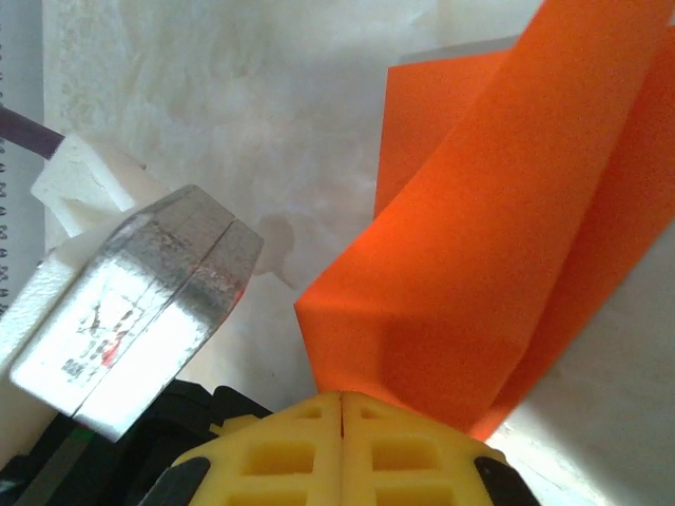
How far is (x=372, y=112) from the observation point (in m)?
0.126

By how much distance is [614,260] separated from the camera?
80 millimetres

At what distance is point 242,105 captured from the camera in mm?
179

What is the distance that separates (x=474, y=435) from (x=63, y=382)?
0.288ft

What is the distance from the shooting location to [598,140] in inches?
2.99

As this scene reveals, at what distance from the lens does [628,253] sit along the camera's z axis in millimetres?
79

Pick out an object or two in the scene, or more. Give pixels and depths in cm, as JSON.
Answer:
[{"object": "grey-and-white block", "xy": [138, 306], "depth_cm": 7.4}, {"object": "paper", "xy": [506, 265], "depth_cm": 8.8}]

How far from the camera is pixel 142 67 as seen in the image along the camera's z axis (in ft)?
0.865

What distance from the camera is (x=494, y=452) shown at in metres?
0.065

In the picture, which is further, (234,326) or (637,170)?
(234,326)

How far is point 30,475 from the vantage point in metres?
0.092

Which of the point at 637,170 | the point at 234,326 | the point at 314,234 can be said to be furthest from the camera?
the point at 234,326

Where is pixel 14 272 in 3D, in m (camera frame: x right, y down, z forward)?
(-0.468, 0.022, 0.593)

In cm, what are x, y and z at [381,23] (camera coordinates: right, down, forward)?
(1.3, -6.9, 12.2)

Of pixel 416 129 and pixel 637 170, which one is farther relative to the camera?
pixel 416 129

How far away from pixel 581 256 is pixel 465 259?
0.023 metres

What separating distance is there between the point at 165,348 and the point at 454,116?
0.280 feet

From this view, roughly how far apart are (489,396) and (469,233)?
1.46 inches
